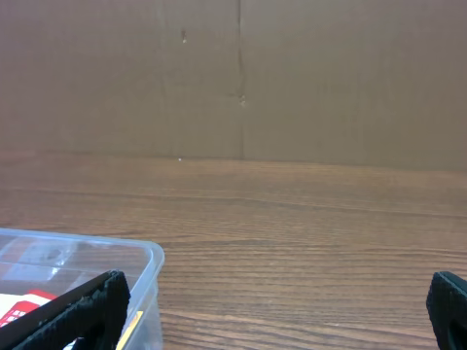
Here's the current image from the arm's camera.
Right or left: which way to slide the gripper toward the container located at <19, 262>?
left
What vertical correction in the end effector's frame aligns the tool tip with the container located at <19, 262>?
11.1 centimetres down
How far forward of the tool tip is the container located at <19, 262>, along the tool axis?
14.1 centimetres
